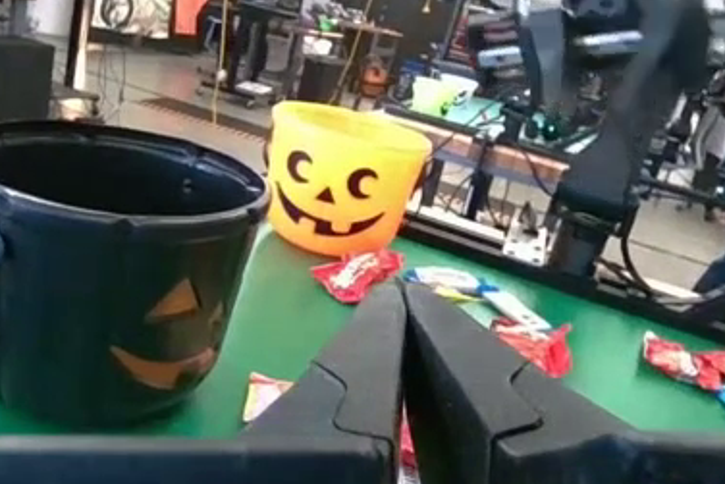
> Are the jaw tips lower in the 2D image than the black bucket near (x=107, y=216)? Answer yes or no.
Yes.
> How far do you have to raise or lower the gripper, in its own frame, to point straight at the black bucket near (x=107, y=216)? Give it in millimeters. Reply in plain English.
Shift 43 millimetres down.
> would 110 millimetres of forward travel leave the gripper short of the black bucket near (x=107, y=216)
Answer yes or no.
Yes.
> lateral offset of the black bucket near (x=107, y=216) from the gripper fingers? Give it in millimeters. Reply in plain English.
I'd say 117 millimetres left.
